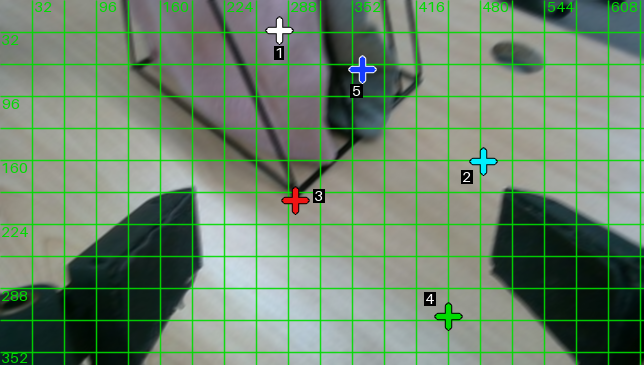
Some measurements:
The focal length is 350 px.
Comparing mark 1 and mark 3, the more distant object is mark 3.
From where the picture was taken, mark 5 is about 22.3 cm away.
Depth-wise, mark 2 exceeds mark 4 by 6.8 cm.
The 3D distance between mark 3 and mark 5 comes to 9.6 cm.
